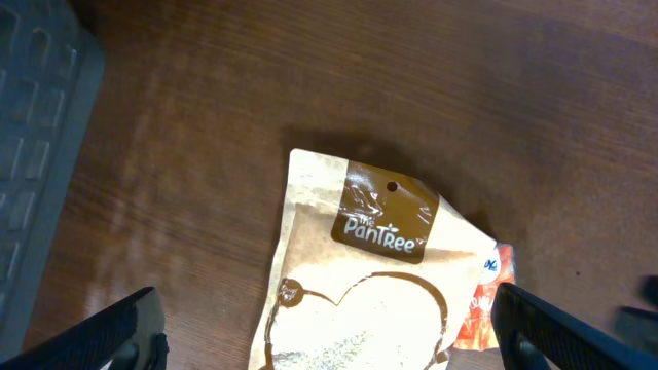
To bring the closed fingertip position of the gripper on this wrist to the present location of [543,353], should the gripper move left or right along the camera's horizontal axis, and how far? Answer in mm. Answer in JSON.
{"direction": "right", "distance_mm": 49}

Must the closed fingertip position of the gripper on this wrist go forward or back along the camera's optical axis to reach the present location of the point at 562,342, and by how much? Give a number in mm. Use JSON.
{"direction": "back", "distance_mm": 25}

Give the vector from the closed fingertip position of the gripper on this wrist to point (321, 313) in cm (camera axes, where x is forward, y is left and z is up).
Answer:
(16.4, 0.6, -6.6)

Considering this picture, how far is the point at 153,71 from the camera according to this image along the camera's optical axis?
11.03 inches

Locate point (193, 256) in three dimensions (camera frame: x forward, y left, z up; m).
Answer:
(0.274, 0.112, -0.058)

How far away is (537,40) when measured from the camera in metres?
0.273

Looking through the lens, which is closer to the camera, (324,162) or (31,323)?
(324,162)

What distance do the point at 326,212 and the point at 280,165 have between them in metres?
0.055

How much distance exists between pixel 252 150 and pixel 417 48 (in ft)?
0.527

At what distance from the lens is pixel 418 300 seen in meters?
0.244

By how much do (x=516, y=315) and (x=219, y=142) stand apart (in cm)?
24.7

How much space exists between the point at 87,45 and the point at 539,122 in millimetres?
365

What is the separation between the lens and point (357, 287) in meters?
0.250

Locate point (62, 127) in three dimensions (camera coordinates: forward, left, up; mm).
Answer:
(252, 204, 44)

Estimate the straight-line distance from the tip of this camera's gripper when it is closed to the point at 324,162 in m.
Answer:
0.164

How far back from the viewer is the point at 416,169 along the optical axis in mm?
272

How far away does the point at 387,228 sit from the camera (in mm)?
247

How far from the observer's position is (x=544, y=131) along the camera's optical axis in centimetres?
27.0

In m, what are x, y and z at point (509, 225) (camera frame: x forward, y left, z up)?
(0.268, -0.145, -0.032)

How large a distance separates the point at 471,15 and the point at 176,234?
0.999ft

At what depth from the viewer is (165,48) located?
281 mm

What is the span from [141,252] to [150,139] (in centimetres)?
9.4

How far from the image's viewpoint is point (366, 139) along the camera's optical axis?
0.897 feet
